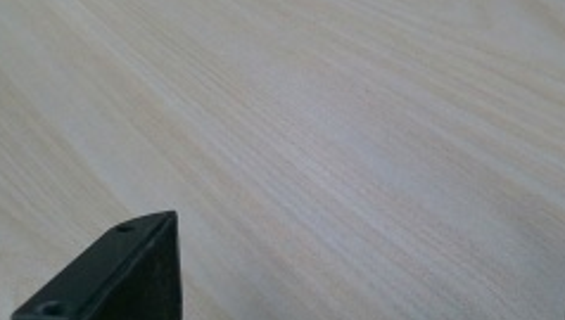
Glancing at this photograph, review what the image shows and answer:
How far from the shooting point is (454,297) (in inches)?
4.88

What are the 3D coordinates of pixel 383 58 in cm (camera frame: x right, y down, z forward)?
(3.4, -3.4, 17.6)

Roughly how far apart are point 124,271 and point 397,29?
0.139 metres

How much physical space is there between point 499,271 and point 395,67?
0.252 ft

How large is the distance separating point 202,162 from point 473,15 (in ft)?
0.349

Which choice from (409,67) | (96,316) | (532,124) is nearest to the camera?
(96,316)

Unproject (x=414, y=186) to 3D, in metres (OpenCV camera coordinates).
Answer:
(0.038, 0.007, 0.145)

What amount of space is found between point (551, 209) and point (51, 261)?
5.56 inches

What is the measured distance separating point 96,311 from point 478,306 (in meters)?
0.092

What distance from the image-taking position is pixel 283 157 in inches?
6.24

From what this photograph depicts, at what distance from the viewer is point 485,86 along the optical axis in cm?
16.1

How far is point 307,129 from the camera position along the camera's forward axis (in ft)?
0.536

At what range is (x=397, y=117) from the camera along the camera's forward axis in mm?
160

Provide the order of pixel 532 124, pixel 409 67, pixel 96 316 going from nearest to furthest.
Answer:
1. pixel 96 316
2. pixel 532 124
3. pixel 409 67

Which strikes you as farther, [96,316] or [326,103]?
[326,103]

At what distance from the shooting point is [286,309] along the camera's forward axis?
0.130m

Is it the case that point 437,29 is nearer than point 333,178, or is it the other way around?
point 333,178

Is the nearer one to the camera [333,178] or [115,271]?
[115,271]

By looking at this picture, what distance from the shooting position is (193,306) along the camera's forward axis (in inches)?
5.35

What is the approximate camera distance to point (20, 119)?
0.189m

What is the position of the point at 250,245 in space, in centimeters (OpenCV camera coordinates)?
(-0.9, 2.4, 14.3)

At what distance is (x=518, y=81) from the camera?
0.160 meters
